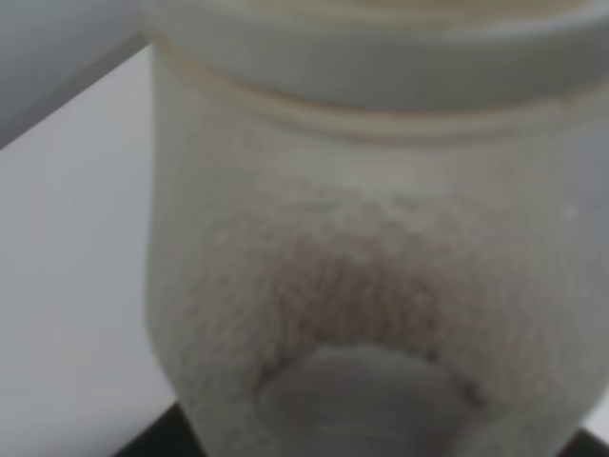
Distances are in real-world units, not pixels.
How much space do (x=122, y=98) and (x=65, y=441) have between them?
0.349 ft

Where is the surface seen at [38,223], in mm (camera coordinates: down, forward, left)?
(0, 143, 65)

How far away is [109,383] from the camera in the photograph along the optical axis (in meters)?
0.120

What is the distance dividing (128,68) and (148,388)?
0.113m

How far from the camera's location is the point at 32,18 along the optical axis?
0.613ft

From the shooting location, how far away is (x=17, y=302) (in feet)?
0.421

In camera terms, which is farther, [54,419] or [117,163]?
[117,163]

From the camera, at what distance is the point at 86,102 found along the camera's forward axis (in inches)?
6.88

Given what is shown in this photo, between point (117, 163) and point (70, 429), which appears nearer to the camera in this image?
point (70, 429)

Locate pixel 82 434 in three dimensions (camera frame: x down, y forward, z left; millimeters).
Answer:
(40, 112, 42)

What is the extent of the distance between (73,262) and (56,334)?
0.019 metres

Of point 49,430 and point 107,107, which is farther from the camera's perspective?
point 107,107

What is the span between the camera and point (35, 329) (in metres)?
0.125

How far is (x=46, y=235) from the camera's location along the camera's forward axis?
14.1cm

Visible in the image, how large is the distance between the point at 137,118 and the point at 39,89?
29 millimetres

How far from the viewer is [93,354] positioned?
0.123 meters

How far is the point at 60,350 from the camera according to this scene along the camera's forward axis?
0.123 metres

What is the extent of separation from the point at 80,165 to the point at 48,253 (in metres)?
0.031

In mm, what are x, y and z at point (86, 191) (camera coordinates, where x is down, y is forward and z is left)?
(-8, 152, 57)

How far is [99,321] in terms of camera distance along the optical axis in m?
0.129
